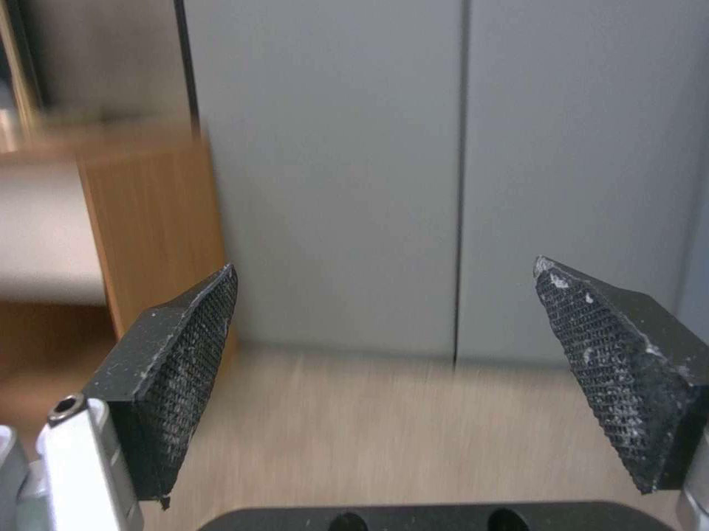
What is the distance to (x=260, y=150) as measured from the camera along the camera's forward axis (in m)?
0.736

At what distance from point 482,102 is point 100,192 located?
605 mm

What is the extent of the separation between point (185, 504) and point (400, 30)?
681 mm

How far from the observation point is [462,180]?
66.0 cm

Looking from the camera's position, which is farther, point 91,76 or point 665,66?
point 91,76

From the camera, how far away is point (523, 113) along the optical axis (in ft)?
1.938

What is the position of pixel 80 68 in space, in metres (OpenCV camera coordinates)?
(-0.596, -0.321, 0.771)

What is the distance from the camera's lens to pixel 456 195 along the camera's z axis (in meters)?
0.675

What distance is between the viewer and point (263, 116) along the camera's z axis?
27.76 inches

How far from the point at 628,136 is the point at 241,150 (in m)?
0.700

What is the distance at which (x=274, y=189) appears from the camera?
0.764 metres

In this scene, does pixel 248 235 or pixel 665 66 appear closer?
pixel 665 66

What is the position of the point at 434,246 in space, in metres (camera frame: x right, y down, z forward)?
(0.159, -0.029, 0.726)

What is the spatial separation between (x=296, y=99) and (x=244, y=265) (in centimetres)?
32.5

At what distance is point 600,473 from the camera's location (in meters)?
0.581

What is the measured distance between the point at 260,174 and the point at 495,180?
18.40 inches

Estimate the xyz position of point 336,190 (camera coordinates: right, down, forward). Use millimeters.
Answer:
(-39, -114, 732)

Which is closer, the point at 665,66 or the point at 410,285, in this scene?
the point at 665,66

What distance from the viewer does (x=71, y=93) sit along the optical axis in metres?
0.797

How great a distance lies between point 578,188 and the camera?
61.6 cm

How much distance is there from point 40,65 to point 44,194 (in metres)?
0.445
